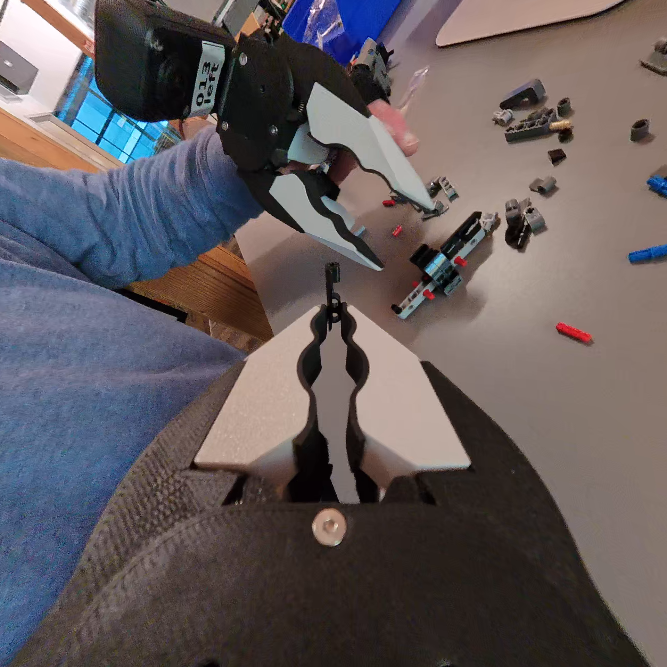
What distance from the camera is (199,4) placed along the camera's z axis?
3.58 metres

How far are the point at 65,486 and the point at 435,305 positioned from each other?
266mm

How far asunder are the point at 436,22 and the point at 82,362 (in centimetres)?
57.1

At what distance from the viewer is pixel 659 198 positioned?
5.94 inches

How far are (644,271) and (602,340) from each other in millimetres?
41

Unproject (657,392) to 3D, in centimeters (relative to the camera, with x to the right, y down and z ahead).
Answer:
(14.5, 2.6, 12.5)

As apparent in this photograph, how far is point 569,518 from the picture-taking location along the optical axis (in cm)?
12.9

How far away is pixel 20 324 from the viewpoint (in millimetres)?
207

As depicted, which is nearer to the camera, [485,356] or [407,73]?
[485,356]

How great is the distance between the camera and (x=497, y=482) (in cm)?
6.0

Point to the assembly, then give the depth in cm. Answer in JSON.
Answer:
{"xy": [440, 267], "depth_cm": 19.6}

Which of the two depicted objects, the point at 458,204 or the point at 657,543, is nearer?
the point at 657,543

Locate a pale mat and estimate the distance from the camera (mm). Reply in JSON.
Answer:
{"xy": [523, 21], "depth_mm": 262}

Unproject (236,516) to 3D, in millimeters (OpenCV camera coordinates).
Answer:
(-18, 33, 51)

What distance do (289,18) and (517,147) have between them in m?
0.64

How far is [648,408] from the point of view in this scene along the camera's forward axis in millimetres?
126

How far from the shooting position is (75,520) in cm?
16.0

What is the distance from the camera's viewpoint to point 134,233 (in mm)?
348

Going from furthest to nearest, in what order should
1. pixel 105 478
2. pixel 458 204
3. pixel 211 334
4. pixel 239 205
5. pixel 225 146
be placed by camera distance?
1. pixel 211 334
2. pixel 239 205
3. pixel 458 204
4. pixel 225 146
5. pixel 105 478
